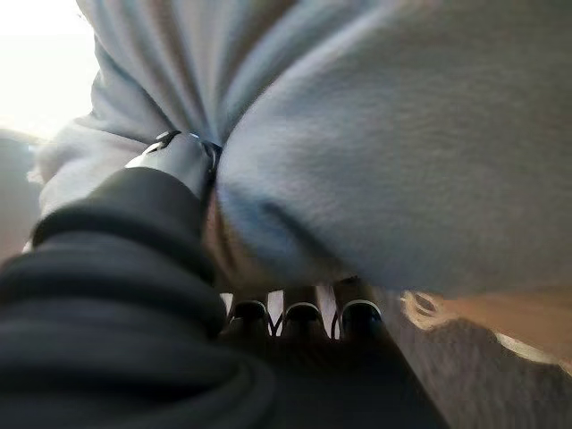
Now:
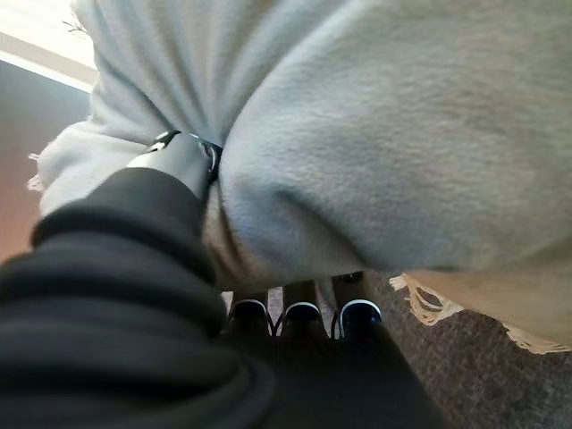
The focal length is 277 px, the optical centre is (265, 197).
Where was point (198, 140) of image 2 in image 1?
moved
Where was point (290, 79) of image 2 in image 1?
moved
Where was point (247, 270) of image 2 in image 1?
on the gripper
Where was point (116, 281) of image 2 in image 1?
on the gripper
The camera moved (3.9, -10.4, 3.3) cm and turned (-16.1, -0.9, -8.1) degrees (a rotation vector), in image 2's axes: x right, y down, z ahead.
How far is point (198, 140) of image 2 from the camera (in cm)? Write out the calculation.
Match in image 1: it moved, so can't triangulate
Depth by eye ~ 9.4 cm
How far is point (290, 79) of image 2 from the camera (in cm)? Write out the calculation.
Match in image 1: it moved, so can't triangulate
Depth by eye ~ 7.0 cm
